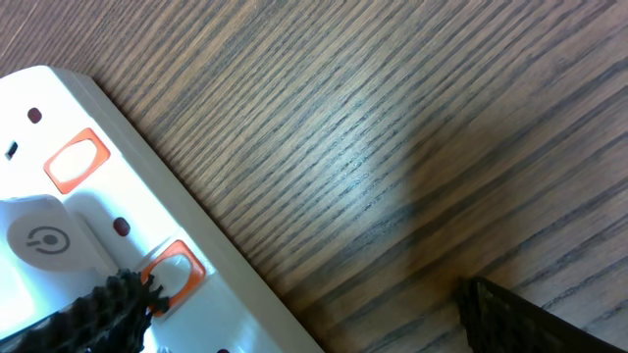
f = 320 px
**Question:** Camera-to-spot at (266, 176) range? Answer in a sentence.
**Answer:** From where the picture was taken, the spot at (266, 176) is about 0.119 m away.

**Question:** Does the camera see the spot at (539, 58) at a greater distance than the spot at (138, 51)? Yes or no?
**Answer:** no

**Question:** Find the distance between the strip at (226, 284) and the orange switch at (176, 267). Answer in a sentence.
**Answer:** Measured in 3D, the distance from the strip at (226, 284) to the orange switch at (176, 267) is 0.018 m.

